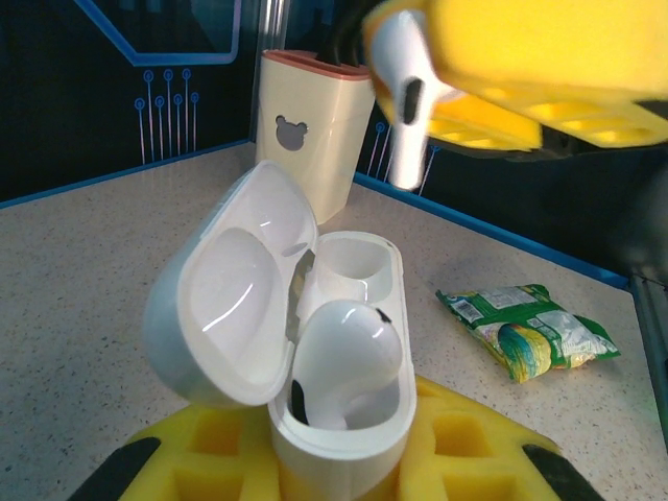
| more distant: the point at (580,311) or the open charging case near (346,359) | the point at (580,311) |
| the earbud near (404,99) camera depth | 7 cm |
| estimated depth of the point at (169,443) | 7 cm |
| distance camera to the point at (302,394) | 7 cm |
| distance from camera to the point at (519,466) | 6 cm |
